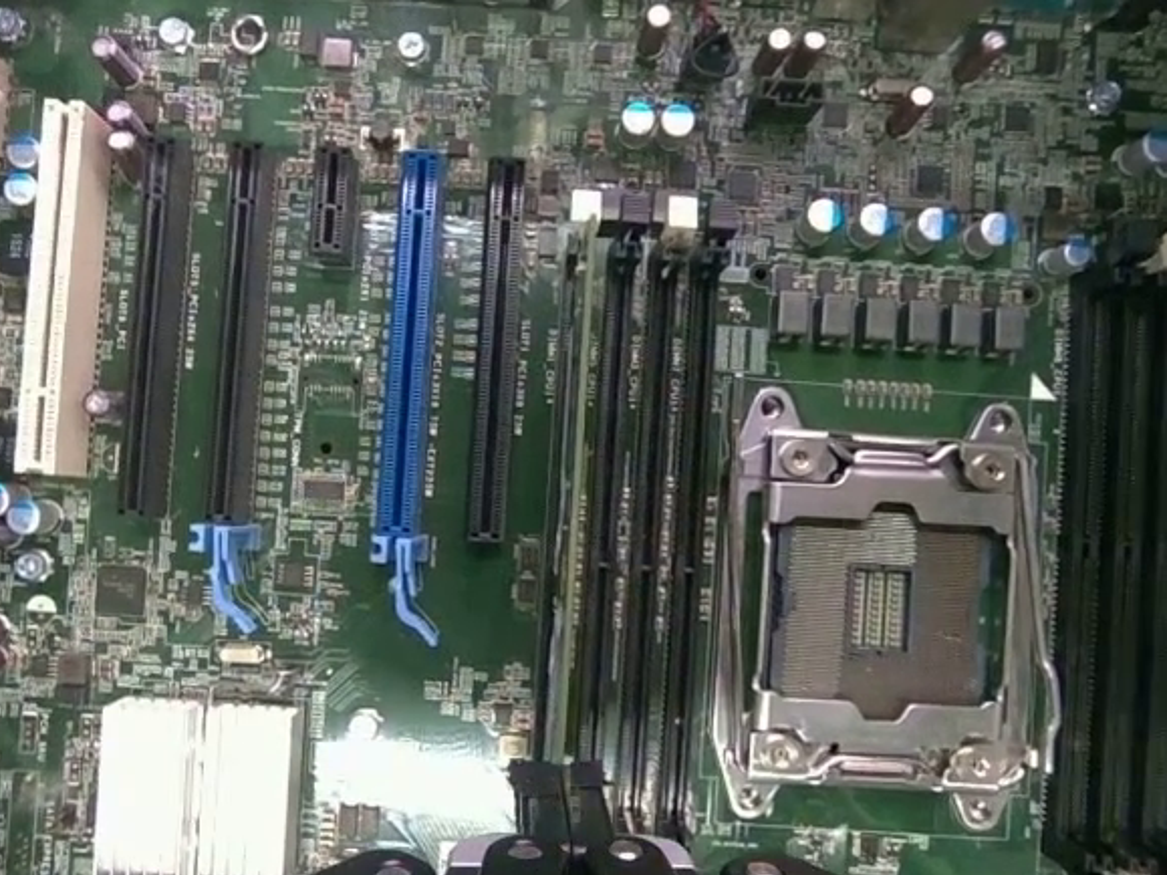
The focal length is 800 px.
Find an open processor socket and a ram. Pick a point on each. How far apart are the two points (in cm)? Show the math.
Open processor socket: at (873, 605), depth ≈ 18.8 cm
Ram: at (575, 507), depth ≈ 18.9 cm
Gap across the image ≈ 7.5 cm
Depth gap = 18.9 − 18.8 = 0.1 cm
Straight-line distance = √(gap across the image² + depth gap²) = √(7.5² + 0.1²) = 7.5 cm
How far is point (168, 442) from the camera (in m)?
0.189
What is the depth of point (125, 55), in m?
0.188
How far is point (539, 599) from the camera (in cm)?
19.0
